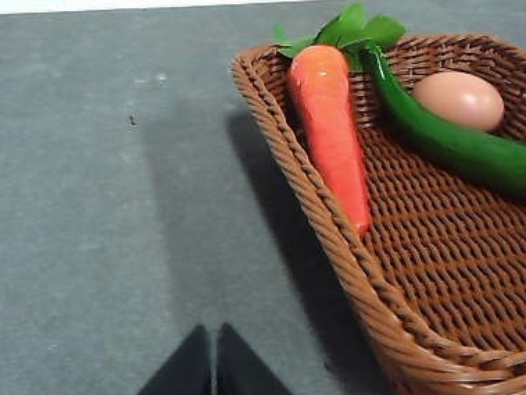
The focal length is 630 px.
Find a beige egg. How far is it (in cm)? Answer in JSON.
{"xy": [457, 99], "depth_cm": 40.5}
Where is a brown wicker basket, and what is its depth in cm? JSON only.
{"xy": [496, 372], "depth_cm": 19.2}
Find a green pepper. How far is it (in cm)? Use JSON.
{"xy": [468, 148], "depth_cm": 36.9}
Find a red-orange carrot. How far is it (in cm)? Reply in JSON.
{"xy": [332, 127], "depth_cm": 35.9}
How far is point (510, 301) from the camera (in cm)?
29.6
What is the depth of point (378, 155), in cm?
40.8
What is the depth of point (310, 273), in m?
0.331
